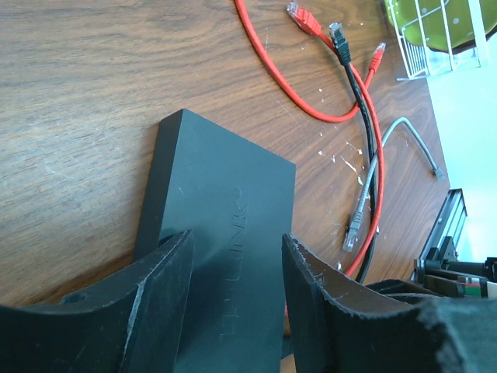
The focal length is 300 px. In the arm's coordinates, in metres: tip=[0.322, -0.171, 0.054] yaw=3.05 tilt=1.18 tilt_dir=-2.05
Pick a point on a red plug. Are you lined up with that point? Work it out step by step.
Red plug: pixel (306, 21)
Going straight down, the gripper lands at: (210, 239)
Offset right in the image: about 0.116 m
Offset up in the image: about 0.212 m
Image right, in the arm's axes = (cos(yaw), sin(yaw)) = (cos(3.05), sin(3.05)) = (-0.996, 0.091)
Image up, in the arm's axes = (-sin(yaw), cos(yaw)) = (-0.091, -0.996)
Move = offset right * image right + offset up * image up = 0.116 * (-0.996, 0.091) + 0.212 * (-0.091, -0.996) = (-0.135, -0.201) m
Target = tip + move = (0.322, -0.171) + (-0.135, -0.201) = (0.187, -0.372) m
Length of the move = sqrt((-0.135)^2 + (-0.201)^2) = 0.242 m
Lined up (within 0.02 m)? 0.242 >= 0.02, so no
